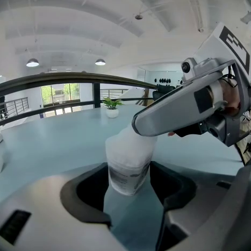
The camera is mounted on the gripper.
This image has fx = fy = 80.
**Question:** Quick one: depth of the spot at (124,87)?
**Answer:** 4.483 m

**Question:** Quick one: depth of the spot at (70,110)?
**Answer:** 5.956 m

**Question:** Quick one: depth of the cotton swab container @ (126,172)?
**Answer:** 0.071 m

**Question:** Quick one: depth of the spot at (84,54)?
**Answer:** 3.779 m

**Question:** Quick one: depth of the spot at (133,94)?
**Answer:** 2.633 m

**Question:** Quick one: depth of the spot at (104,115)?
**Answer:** 0.426 m

